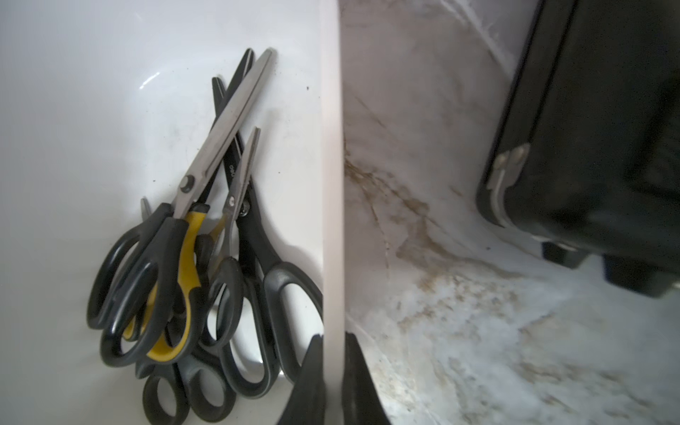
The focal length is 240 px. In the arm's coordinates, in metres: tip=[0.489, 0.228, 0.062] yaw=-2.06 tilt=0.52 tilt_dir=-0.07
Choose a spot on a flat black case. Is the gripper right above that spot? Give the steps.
Flat black case: at (596, 147)
Going straight down, the gripper lands at: (353, 307)
Offset right in the picture ≈ 0.073 m
Offset up in the picture ≈ 0.066 m
Picture right, in the arm's axes = (cos(yaw), sin(yaw)) = (cos(-2.06), sin(-2.06)) = (-0.470, -0.883)
Picture up, in the arm's axes = (-sin(yaw), cos(yaw)) = (0.883, -0.470)
Move = offset right × picture right + offset up × picture up = 0.073 × (-0.470, -0.883) + 0.066 × (0.883, -0.470) = (0.024, -0.095) m
New position = tip + move = (0.489, 0.228) + (0.024, -0.095) = (0.513, 0.133) m
Distance to move = √(0.024² + (-0.095)²) = 0.098 m
Lined up (within 0.02 m)? 0.098 ≥ 0.02, so no
